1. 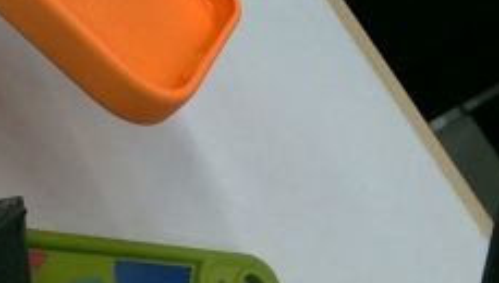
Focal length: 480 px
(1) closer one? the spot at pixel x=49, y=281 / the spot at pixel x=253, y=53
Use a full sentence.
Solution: Of the spot at pixel x=49, y=281 and the spot at pixel x=253, y=53, the shallower in depth is the spot at pixel x=49, y=281.
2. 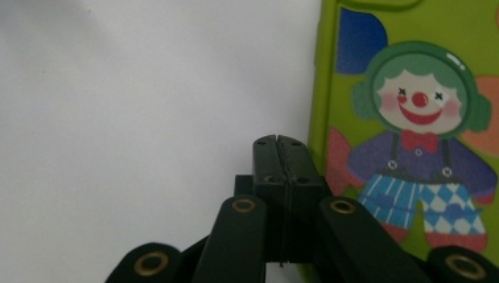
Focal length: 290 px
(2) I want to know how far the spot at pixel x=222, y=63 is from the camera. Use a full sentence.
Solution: By my estimate, the spot at pixel x=222, y=63 is 12.6 cm from the camera.
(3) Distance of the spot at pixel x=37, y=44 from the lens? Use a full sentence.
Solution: The estimated depth of the spot at pixel x=37, y=44 from the camera is 13.7 cm.
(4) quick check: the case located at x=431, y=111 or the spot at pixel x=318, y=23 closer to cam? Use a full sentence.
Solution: Between the spot at pixel x=318, y=23 and the case located at x=431, y=111, the nearer to the camera turns out to be the case located at x=431, y=111.
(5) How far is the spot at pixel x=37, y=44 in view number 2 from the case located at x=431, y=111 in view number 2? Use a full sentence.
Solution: A straight line from the spot at pixel x=37, y=44 in view number 2 to the case located at x=431, y=111 in view number 2 would be 17.6 cm long.
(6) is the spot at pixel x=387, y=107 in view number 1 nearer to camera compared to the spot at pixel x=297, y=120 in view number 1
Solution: No
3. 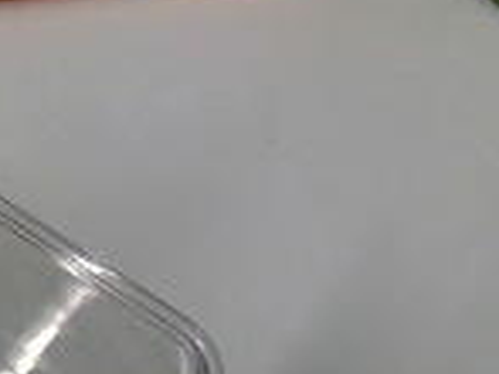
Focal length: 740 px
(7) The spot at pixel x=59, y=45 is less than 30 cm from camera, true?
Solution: Yes
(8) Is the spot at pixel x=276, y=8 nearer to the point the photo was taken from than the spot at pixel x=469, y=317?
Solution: No
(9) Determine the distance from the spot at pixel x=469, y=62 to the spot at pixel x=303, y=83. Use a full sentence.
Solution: The distance of the spot at pixel x=469, y=62 from the spot at pixel x=303, y=83 is about 6.0 cm.
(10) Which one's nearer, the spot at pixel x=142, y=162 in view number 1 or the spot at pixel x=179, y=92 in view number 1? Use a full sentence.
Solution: Of the spot at pixel x=142, y=162 in view number 1 and the spot at pixel x=179, y=92 in view number 1, the shallower in depth is the spot at pixel x=179, y=92 in view number 1.
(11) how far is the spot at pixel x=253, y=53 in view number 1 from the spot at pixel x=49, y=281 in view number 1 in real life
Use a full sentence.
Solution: A string stretched from the spot at pixel x=49, y=281 in view number 1 to the spot at pixel x=253, y=53 in view number 1 would measure 19.6 cm.
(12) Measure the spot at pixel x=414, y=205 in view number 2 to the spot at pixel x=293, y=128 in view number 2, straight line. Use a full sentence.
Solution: Measured in 3D, the distance from the spot at pixel x=414, y=205 in view number 2 to the spot at pixel x=293, y=128 in view number 2 is 5.1 cm.
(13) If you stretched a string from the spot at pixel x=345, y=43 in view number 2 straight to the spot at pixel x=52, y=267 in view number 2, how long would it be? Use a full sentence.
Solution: The spot at pixel x=52, y=267 in view number 2 lies at a distance from the spot at pixel x=345, y=43 in view number 2 of about 14.5 cm.
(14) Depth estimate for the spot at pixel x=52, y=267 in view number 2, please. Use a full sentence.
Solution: In camera coordinates, the spot at pixel x=52, y=267 in view number 2 has a depth of 11.2 cm.
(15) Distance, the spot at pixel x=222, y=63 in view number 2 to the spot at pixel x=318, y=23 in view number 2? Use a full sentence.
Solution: The vector from the spot at pixel x=222, y=63 in view number 2 to the spot at pixel x=318, y=23 in view number 2 has a length of 4.7 cm.
